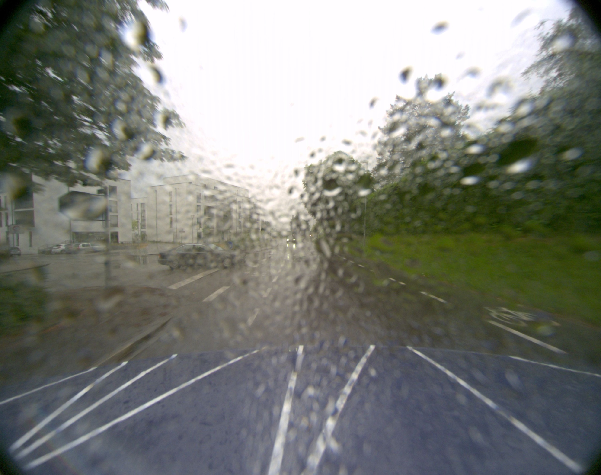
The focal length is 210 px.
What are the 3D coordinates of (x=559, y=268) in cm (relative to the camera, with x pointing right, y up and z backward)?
(675, -74, -553)

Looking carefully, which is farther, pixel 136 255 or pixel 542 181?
pixel 136 255

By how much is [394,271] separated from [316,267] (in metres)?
4.01

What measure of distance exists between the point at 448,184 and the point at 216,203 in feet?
173

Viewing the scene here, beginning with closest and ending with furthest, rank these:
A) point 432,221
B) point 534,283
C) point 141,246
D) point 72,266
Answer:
point 534,283 < point 432,221 < point 72,266 < point 141,246

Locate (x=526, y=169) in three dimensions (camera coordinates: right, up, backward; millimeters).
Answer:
(7590, 2370, -7130)

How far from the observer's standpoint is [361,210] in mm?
24405

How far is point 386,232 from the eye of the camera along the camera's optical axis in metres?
18.2

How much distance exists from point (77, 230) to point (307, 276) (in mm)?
49246

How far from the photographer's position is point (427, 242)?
11.9 metres

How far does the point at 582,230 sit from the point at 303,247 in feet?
88.2

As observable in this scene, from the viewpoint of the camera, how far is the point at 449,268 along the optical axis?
775cm

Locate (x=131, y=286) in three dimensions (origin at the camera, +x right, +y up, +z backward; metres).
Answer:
(-6.74, -1.84, -8.36)

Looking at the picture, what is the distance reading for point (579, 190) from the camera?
6044mm

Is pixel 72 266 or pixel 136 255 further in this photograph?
pixel 136 255

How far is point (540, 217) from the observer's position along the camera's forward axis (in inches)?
282

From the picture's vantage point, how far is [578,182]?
20.5ft

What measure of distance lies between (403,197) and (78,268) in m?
22.7

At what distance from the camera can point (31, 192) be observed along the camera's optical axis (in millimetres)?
3586

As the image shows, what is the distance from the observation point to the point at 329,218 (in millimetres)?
35435

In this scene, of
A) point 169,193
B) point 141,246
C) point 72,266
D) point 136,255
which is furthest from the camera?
point 169,193

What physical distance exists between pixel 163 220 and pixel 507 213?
57.6 m

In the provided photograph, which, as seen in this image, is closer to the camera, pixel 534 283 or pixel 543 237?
pixel 534 283
